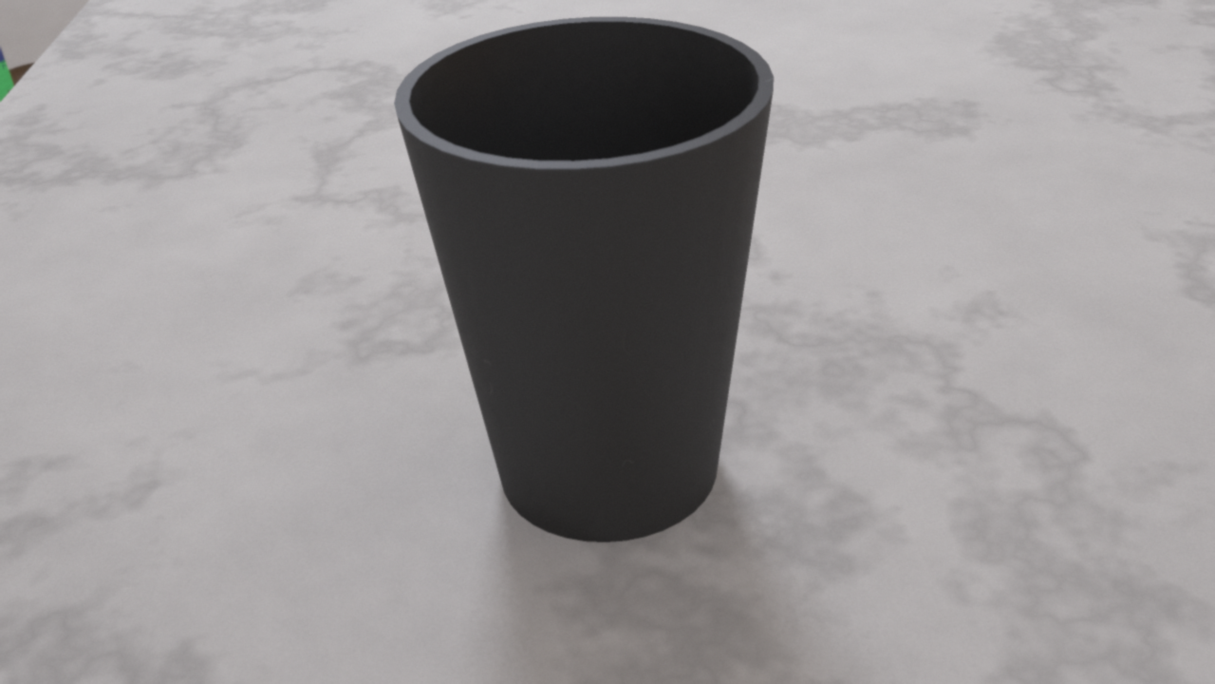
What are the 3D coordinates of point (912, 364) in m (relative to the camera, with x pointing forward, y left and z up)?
(0.340, -0.083, -0.006)

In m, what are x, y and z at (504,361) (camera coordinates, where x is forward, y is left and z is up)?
(0.260, 0.021, -0.004)

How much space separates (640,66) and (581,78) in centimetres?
1.4

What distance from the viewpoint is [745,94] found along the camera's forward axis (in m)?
0.26

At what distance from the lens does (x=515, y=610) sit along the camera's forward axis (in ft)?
0.89

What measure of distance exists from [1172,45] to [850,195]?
7.47 inches

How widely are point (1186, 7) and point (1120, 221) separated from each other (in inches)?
8.08

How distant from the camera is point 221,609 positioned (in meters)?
0.28

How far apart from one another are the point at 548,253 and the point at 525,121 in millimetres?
65

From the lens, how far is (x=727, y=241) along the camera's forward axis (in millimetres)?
249

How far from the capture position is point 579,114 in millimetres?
292

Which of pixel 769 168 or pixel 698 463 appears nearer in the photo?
pixel 698 463

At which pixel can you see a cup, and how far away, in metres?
(594, 253), 0.234 metres

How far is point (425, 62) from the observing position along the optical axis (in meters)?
0.27

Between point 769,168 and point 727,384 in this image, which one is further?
point 769,168

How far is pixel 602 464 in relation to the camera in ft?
0.89

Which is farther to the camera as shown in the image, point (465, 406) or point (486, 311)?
point (465, 406)

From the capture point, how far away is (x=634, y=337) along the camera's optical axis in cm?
24.9
